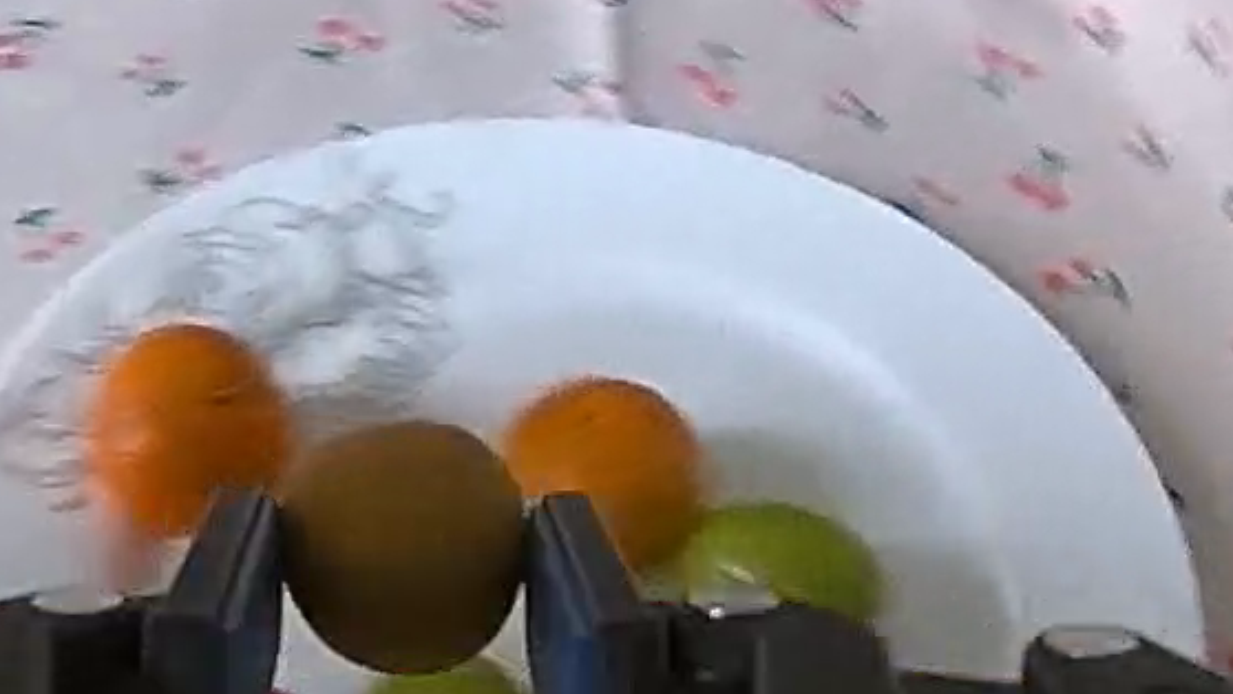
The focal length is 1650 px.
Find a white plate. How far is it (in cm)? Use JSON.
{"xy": [851, 367], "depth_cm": 29.6}
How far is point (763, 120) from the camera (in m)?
0.35
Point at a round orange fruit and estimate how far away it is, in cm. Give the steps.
Pixel: (188, 416)
Opposite edges: (88, 477), (270, 372)
Size in the image = sqrt((270 - 88)**2 + (477 - 372)**2) = 210 px
Physical size ~ 3.4 cm
Distance from the camera = focal length * physical size / size in the image = 1650 * 3.4 / 210 = 26.7 cm
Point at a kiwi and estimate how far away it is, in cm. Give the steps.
Pixel: (409, 516)
Opposite edges: (403, 423), (403, 673)
Size in the image = 673 - 423 = 250 px
Physical size ~ 2.2 cm
Distance from the camera = focal length * physical size / size in the image = 1650 * 2.2 / 250 = 14.5 cm
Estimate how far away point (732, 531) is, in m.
0.24
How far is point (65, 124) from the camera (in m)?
0.34
